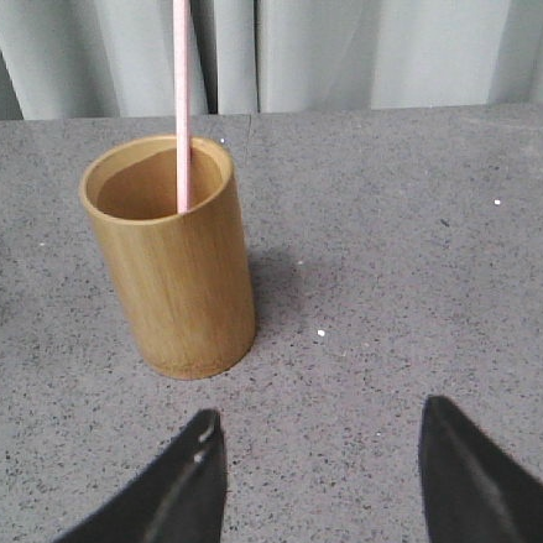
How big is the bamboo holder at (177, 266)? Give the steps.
True span ≈ 14.5 cm
Opposite edges: (150, 138), (187, 377)
Span in pixels = √((187 - 150)² + (377 - 138)²) = 242 px
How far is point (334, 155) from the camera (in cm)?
56.9
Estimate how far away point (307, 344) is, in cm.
40.4
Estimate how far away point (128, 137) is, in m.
0.596
